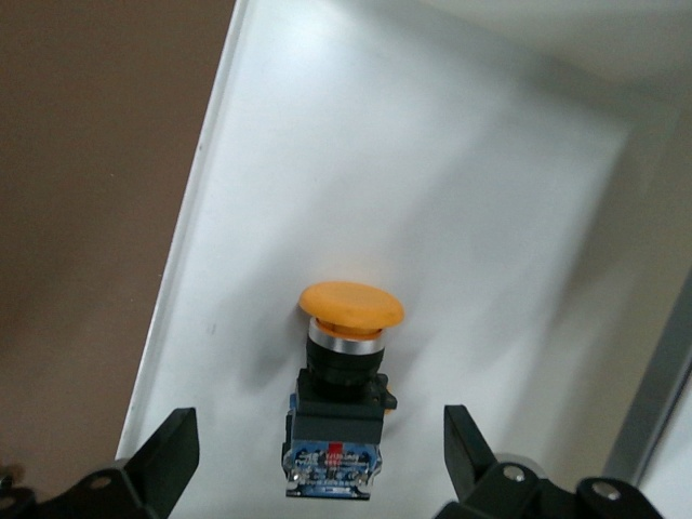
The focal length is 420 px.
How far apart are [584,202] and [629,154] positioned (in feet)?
0.089

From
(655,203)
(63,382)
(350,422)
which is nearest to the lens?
(350,422)

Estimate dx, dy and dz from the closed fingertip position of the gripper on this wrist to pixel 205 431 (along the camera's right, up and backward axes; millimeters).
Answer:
(-51, -15, -17)

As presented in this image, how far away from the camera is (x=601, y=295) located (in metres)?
0.184

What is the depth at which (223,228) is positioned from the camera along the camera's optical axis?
16.4 cm

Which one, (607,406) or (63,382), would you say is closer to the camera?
(607,406)

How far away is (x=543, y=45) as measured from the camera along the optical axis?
0.161m

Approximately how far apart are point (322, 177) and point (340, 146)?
0.045ft

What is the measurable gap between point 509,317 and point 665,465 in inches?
2.96

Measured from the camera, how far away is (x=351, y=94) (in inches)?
6.25

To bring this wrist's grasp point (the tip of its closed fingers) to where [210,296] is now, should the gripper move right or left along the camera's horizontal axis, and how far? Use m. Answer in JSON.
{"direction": "left", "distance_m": 0.045}

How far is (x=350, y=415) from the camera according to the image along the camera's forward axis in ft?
0.494

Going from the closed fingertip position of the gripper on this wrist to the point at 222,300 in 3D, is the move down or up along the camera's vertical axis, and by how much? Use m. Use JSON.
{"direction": "up", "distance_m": 0.044}

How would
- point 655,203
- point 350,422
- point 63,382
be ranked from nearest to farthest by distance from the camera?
point 350,422, point 655,203, point 63,382

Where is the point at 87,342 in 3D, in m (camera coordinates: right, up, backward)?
(-0.243, -0.075, -0.385)

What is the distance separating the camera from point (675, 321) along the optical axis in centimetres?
11.9

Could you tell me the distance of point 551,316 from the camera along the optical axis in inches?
7.26

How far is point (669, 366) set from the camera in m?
0.117

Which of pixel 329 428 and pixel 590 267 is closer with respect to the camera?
pixel 329 428

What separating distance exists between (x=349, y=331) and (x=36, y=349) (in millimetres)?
377

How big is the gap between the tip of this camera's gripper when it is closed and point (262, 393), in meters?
0.030

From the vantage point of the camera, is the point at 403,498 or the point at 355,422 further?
the point at 403,498

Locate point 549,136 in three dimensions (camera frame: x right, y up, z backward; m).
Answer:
(0.082, 0.050, -0.168)

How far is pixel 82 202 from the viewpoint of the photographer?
36.0 centimetres

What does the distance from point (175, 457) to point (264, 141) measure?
0.113 m

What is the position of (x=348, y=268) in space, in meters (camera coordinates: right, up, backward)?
(0.000, -0.003, -0.171)

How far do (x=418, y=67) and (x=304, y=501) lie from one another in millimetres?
196
